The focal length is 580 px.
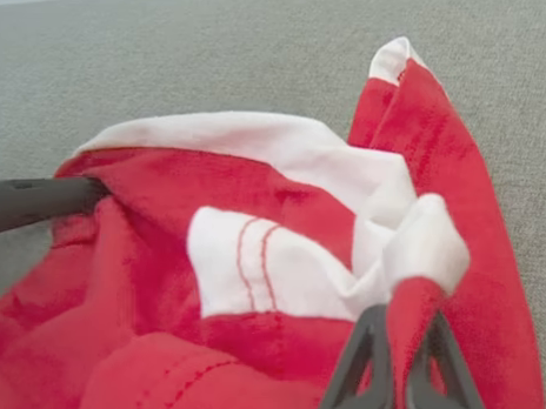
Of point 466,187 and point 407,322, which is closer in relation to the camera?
point 407,322

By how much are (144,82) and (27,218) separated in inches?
5.12

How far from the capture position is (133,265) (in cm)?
19.2

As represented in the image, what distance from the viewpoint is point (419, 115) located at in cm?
17.8

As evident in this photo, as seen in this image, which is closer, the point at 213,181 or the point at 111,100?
the point at 213,181

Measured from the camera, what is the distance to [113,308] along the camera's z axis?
0.175 meters

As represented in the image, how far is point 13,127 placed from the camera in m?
0.332

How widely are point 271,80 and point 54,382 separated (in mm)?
168

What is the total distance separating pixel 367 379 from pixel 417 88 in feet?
0.389

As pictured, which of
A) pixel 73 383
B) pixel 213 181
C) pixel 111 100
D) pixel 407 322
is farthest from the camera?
pixel 111 100

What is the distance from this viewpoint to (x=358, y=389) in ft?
0.273

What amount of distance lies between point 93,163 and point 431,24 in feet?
0.553

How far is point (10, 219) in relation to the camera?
20.9 centimetres

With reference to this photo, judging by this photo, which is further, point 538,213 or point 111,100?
point 111,100

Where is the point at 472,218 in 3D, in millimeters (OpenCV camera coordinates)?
(57, 4, 161)

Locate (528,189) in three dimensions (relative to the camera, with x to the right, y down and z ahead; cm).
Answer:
(8.4, -0.6, 18.0)

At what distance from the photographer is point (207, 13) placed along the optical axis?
0.382 meters

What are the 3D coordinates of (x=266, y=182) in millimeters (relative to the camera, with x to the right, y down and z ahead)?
(-2, -7, 190)

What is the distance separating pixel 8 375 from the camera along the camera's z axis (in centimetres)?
17.2

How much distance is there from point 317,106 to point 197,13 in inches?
6.48

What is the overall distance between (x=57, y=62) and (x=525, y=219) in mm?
304

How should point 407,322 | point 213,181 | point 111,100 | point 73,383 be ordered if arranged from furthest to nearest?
1. point 111,100
2. point 213,181
3. point 73,383
4. point 407,322

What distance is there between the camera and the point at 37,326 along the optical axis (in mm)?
186
